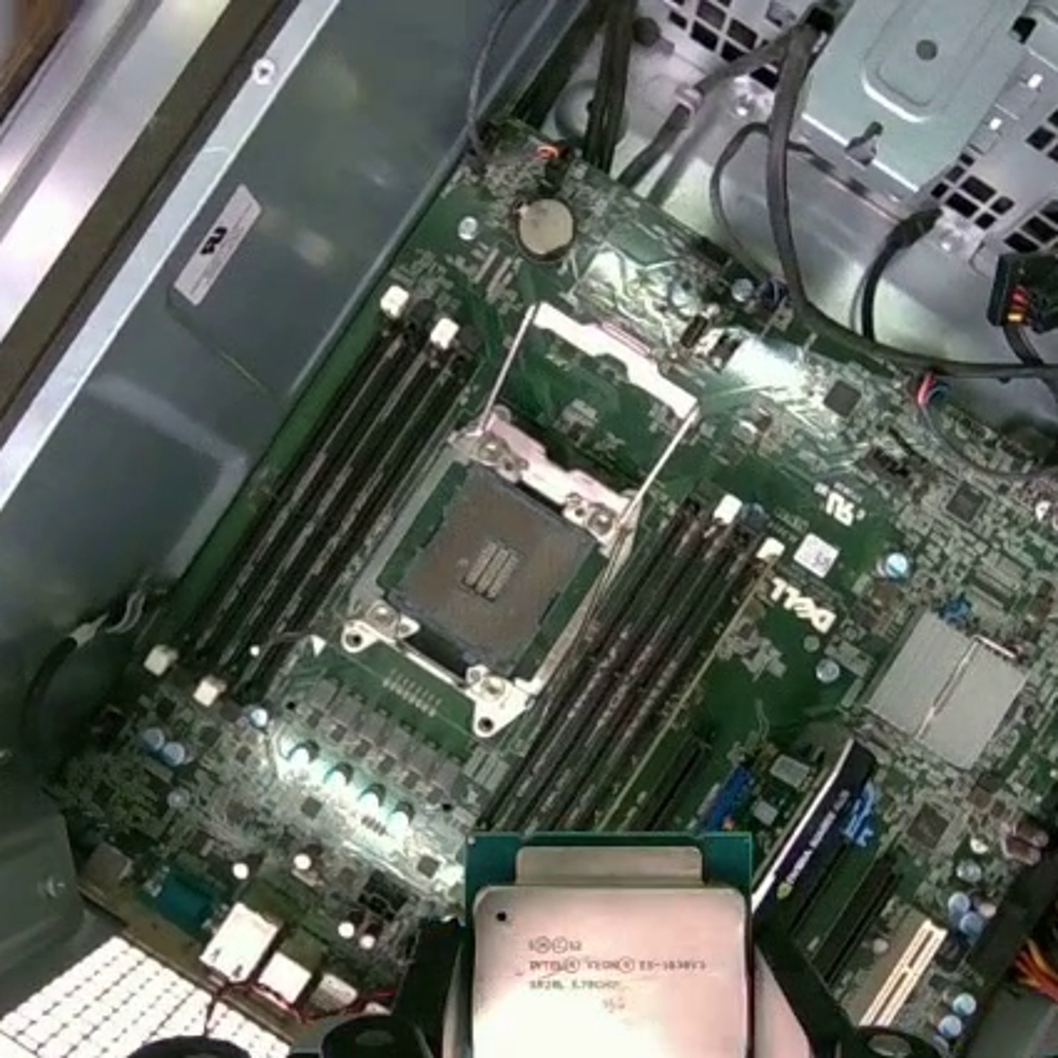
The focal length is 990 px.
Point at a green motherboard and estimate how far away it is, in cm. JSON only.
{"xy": [586, 553], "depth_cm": 34.9}
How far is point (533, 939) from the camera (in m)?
0.15
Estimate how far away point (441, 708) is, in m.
0.35
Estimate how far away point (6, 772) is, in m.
0.30
